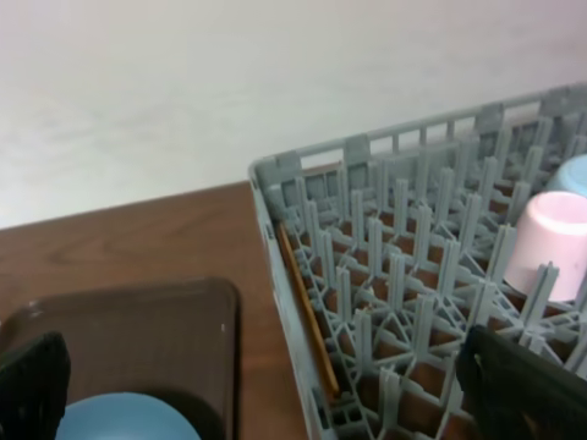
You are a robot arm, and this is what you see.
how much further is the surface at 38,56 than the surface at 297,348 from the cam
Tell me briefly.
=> Close to 21.2 cm.
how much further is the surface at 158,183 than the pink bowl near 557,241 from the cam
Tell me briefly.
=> Close to 28.1 cm.
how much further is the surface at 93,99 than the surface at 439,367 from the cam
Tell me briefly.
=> Close to 18.1 cm.
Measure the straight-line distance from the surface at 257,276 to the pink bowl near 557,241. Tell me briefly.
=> Roughly 30.6 cm in a straight line.
